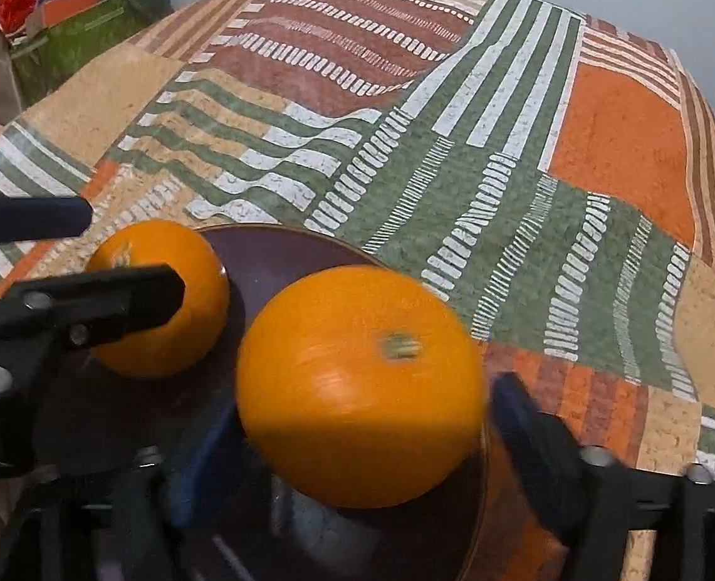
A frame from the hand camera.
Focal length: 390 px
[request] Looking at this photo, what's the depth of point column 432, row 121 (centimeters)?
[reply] 23.0 centimeters.
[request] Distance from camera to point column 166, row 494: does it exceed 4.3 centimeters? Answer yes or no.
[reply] Yes.
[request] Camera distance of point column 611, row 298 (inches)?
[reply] 7.1 inches.
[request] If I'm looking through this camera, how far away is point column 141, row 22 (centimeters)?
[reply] 100.4 centimeters.
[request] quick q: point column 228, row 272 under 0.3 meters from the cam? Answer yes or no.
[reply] Yes.
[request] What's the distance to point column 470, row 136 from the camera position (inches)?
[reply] 8.9 inches.
